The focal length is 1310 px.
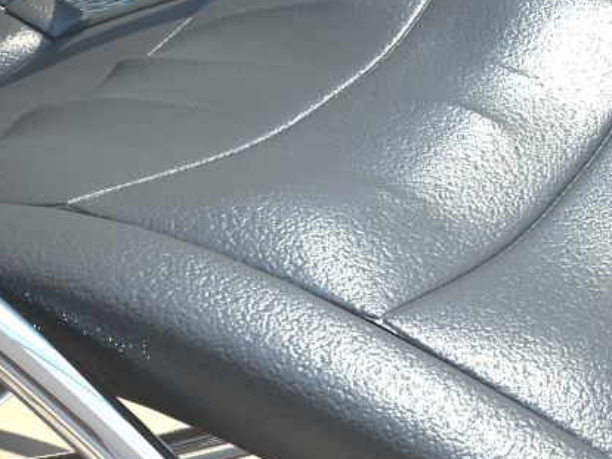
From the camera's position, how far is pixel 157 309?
0.66m

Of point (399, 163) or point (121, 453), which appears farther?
point (399, 163)

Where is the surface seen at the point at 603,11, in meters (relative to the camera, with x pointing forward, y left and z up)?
(1.07, -0.24, 0.18)

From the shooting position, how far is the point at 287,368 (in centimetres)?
64

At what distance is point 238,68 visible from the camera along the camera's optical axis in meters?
1.05

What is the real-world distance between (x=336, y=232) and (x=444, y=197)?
12 cm

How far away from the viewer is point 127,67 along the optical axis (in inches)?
43.7

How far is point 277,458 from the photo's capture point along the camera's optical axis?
65 centimetres

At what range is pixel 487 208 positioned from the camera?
2.78 ft

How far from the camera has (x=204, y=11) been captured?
49.2 inches

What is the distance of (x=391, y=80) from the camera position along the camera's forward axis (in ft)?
3.22

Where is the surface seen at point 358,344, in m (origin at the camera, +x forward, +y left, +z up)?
(0.66, -0.03, -0.06)

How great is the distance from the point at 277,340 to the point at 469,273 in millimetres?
173

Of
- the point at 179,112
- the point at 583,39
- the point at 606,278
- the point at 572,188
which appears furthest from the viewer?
the point at 583,39

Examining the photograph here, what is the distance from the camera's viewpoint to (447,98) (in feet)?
3.11

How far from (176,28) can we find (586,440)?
0.72 meters

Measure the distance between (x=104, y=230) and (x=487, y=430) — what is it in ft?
0.77

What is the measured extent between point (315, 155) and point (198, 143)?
0.08 m

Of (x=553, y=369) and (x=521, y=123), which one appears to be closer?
(x=553, y=369)

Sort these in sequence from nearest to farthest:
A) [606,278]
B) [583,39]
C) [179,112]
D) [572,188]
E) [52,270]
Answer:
[52,270] < [606,278] < [572,188] < [179,112] < [583,39]

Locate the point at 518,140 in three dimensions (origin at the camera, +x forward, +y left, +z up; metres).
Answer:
(0.92, -0.15, 0.06)

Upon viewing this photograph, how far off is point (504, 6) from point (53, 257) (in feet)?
1.66

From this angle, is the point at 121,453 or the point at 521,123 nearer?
the point at 121,453
